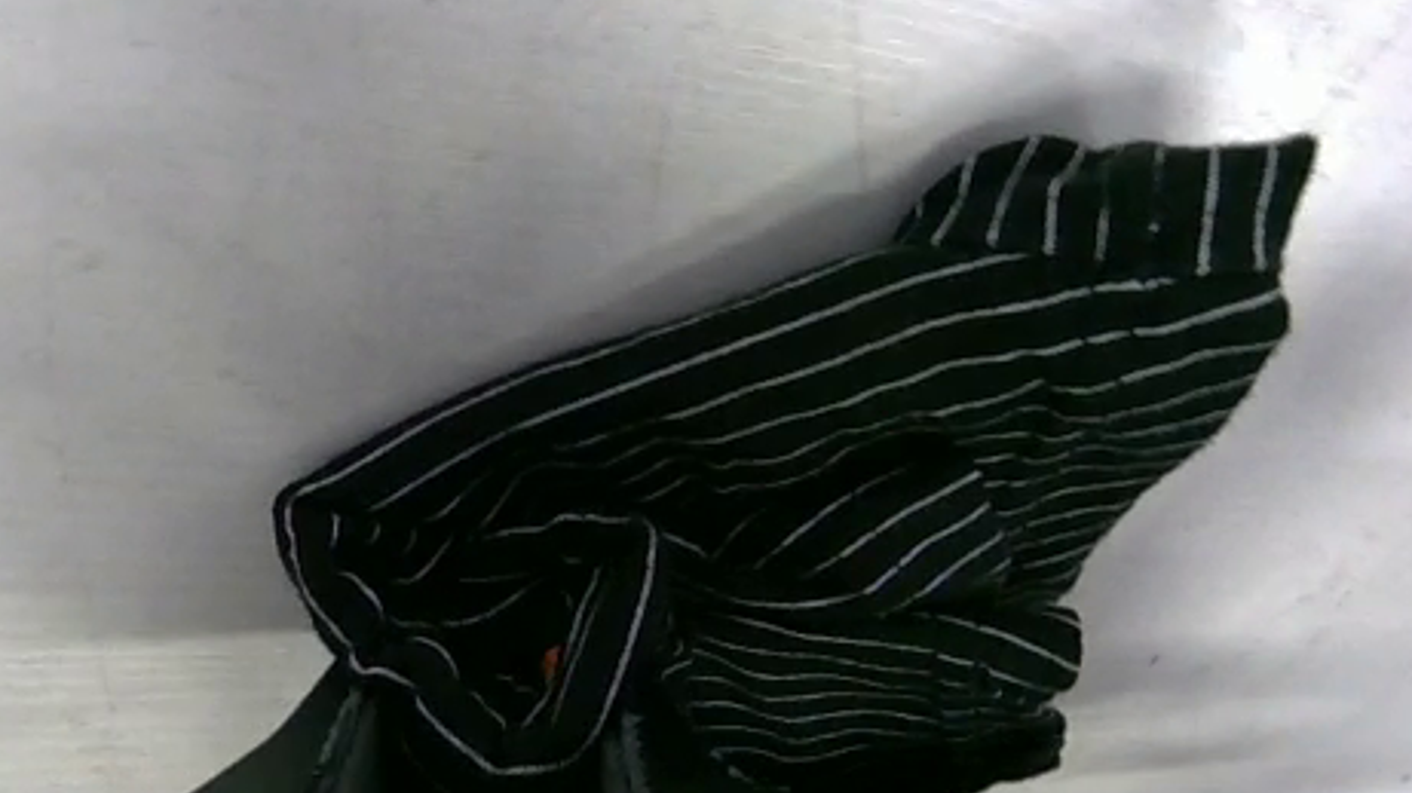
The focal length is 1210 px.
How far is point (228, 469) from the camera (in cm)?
13.3
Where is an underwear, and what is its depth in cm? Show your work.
Pixel: (804, 509)
Endpoints: (394, 779), (1258, 379)
Span in the image = sqrt((1258 - 394)^2 + (779 - 379)^2) = 952 px
True span ≈ 11.2 cm
Depth = focal length * true span / span in the image = 1210 * 11.2 / 952 = 14.2 cm
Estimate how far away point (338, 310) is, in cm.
12.4
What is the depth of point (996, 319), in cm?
13.5
